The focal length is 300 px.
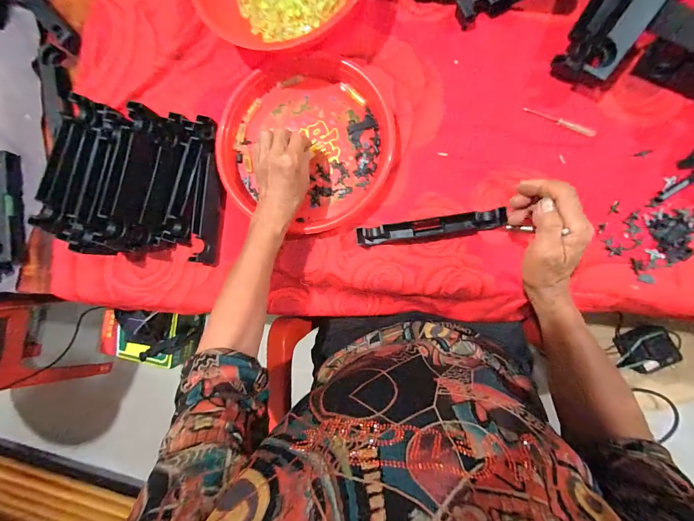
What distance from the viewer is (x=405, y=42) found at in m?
0.440

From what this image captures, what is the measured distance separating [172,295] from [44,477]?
150.8 cm

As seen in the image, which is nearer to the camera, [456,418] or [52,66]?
[456,418]

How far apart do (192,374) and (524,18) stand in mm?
619

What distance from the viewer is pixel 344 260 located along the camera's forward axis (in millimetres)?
446

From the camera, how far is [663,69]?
368 millimetres

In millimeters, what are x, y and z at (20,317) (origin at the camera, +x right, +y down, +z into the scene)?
(-934, 164, 861)

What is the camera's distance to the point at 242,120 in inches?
17.91

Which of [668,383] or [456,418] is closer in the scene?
[456,418]

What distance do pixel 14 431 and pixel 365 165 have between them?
1.714 m

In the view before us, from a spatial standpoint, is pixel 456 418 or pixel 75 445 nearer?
pixel 456 418

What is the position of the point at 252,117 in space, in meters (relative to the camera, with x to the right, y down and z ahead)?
(-0.144, -0.219, 0.459)

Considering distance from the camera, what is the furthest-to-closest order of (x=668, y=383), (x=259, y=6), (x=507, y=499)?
(x=668, y=383) > (x=259, y=6) > (x=507, y=499)

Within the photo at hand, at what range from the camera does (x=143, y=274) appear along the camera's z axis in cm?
48.9

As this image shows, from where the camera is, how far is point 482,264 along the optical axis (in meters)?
0.401

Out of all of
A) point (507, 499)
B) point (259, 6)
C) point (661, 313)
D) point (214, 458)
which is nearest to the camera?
point (507, 499)

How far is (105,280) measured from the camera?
49.9 cm

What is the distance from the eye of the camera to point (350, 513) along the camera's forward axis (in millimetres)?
182

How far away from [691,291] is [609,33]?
0.326 metres

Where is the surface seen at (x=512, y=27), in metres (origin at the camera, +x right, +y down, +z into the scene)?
(0.230, -0.324, 0.419)

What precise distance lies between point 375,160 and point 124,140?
0.346m

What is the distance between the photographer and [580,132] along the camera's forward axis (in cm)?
38.9

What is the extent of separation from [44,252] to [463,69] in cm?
75.4
